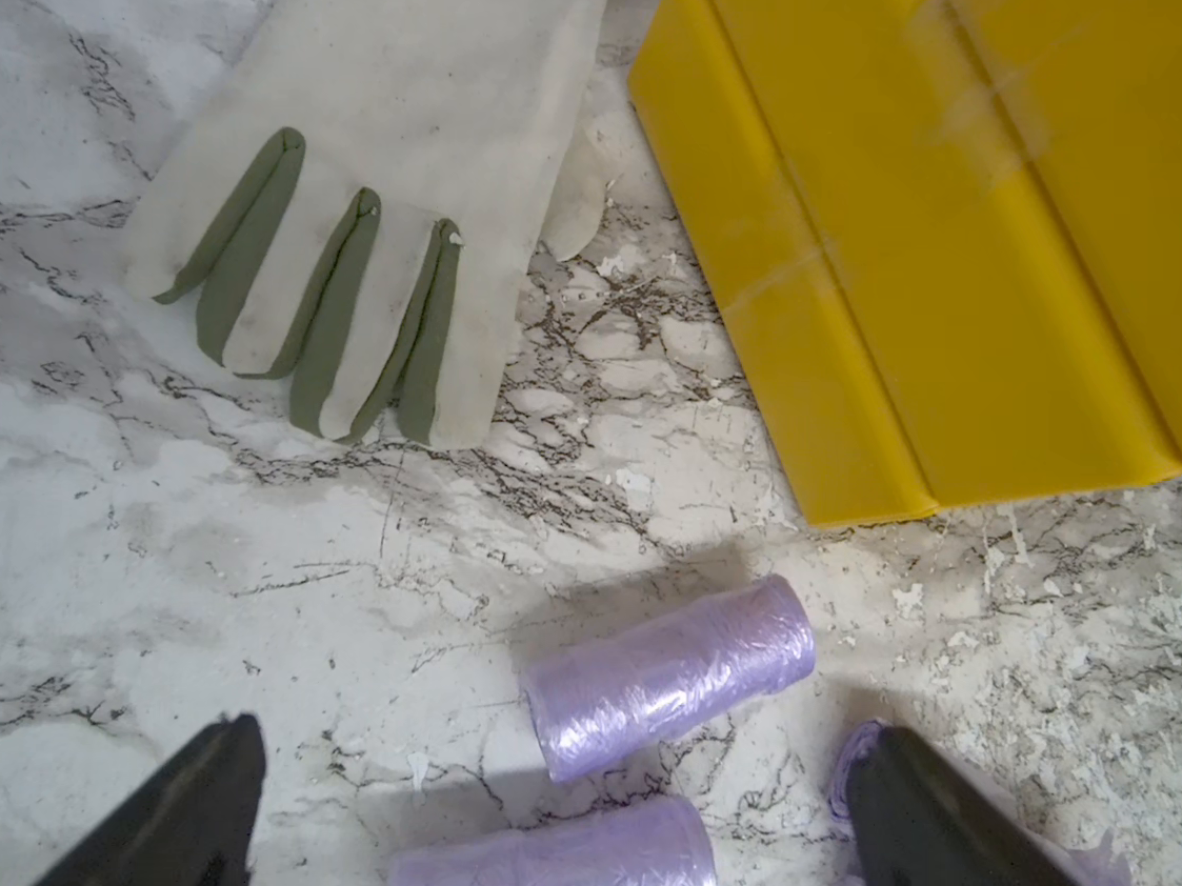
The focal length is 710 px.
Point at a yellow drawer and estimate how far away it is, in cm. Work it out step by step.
Pixel: (818, 389)
Endpoints: (652, 24), (874, 519)
Size in the image = √((874 − 652)² + (519 − 24)²) = 543 px
Actual size ≈ 19.6 cm
Distance = focal length × actual size / size in the image = 710 × 19.6 / 543 = 25.6 cm
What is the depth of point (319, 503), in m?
0.256
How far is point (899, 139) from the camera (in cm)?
19.2
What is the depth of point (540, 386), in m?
0.285
